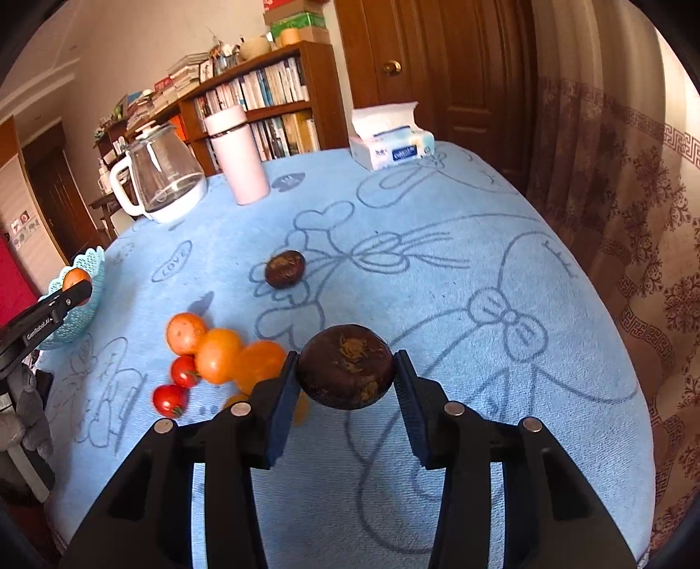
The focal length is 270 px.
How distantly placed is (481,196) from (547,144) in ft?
2.076

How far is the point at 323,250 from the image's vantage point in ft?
0.900

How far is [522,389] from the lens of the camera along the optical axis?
0.138 meters

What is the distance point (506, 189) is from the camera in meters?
0.315

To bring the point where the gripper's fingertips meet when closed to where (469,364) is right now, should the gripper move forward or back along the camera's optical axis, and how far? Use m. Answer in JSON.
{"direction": "forward", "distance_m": 0.033}

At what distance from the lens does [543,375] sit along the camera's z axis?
0.460ft

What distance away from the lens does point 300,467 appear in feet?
0.432

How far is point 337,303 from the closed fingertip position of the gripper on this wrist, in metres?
0.095

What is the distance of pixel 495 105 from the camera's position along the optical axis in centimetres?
76.8

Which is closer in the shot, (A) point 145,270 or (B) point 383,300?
(B) point 383,300

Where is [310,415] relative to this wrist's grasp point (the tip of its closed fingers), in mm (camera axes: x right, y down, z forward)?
(-24, 44, 28)

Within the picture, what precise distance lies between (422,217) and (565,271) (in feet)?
0.555

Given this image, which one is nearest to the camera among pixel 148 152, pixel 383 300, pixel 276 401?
pixel 276 401

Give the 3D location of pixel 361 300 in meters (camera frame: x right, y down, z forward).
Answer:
(0.011, 0.010, 0.219)

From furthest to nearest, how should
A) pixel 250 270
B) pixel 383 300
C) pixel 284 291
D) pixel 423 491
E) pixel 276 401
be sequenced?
pixel 250 270 → pixel 284 291 → pixel 383 300 → pixel 423 491 → pixel 276 401

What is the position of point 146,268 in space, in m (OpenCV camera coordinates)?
(-0.302, -0.029, 0.322)

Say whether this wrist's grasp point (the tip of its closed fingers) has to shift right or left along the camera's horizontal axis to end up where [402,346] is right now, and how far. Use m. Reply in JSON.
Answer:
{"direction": "right", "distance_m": 0.037}

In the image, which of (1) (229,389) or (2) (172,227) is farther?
(2) (172,227)

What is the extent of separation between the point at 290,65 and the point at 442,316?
115.0cm

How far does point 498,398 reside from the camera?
0.139 m

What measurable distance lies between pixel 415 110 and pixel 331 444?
1188 mm

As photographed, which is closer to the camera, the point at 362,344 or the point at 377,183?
the point at 362,344

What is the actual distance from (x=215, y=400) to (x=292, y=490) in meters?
0.090

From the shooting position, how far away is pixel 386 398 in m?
0.158

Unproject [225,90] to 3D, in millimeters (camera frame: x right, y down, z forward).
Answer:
(-599, -970, 951)

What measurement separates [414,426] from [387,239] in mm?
215

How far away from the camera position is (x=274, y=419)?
0.072m
